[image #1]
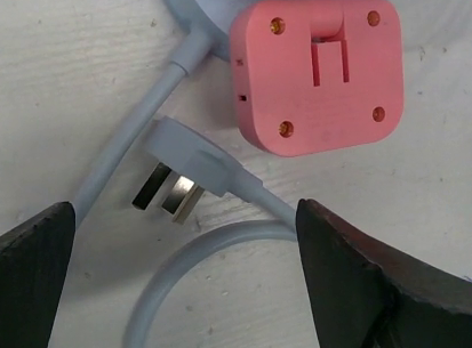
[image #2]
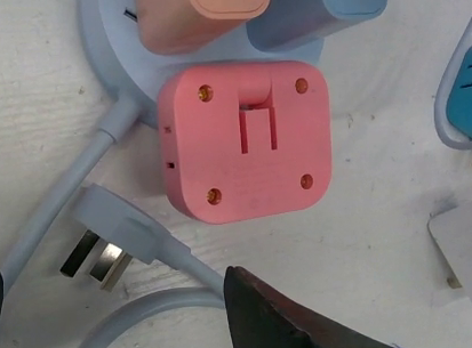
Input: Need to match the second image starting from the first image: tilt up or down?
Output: up
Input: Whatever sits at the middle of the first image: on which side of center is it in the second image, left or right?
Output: left
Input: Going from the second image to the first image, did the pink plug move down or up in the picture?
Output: up
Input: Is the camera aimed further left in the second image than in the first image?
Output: no
